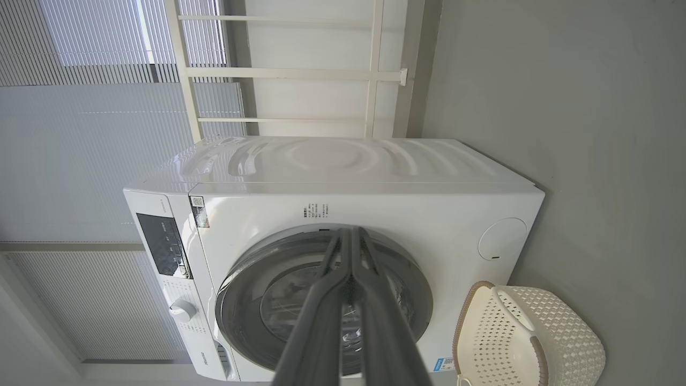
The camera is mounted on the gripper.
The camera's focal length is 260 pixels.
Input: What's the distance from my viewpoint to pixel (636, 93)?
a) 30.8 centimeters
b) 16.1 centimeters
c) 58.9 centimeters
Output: a) 30.8 centimeters
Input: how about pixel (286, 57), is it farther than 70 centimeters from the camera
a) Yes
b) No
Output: a) Yes
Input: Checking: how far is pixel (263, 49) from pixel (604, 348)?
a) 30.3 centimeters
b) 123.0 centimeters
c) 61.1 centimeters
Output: b) 123.0 centimeters
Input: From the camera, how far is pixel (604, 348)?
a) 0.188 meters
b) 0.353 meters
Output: b) 0.353 meters
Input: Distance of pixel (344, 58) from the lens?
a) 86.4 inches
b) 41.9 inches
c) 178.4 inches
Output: b) 41.9 inches
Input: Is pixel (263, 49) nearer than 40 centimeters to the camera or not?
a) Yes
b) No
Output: b) No
